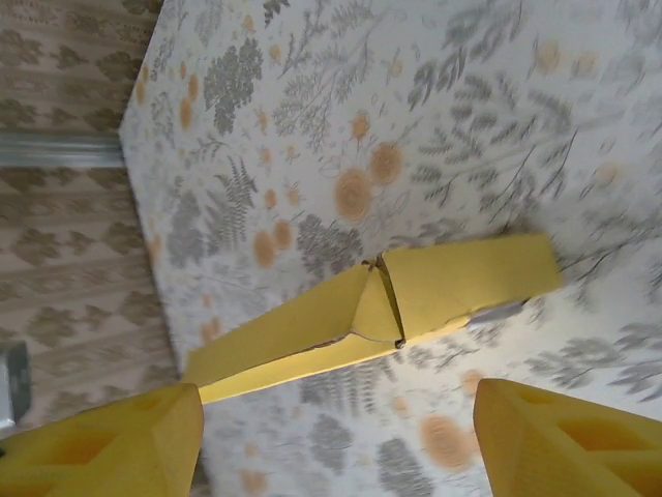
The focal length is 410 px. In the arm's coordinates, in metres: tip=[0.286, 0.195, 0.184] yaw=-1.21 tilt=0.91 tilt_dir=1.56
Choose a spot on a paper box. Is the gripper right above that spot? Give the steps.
Paper box: pixel (412, 295)
Where the gripper would land: (597, 283)
Offset right in the picture ≈ -0.020 m
Offset up in the picture ≈ 0.013 m (as if seen from straight overhead; perspective puts the point's pixel below the landing spot)
Picture right, in the arm's axes = (cos(yaw), sin(yaw)) = (cos(-1.21), sin(-1.21)) = (0.353, -0.936)
Picture up, in the arm's axes = (-sin(yaw), cos(yaw)) = (0.936, 0.353)
Move = offset right · picture right + offset up · picture up = -0.020 · (0.353, -0.936) + 0.013 · (0.936, 0.353) = (0.005, 0.023) m
Target = tip + move = (0.286, 0.195) + (0.005, 0.023) = (0.291, 0.218) m
Distance to move = √(0.005² + 0.023²) = 0.024 m
Lined up (within 0.02 m)? 0.024 ≥ 0.02, so no
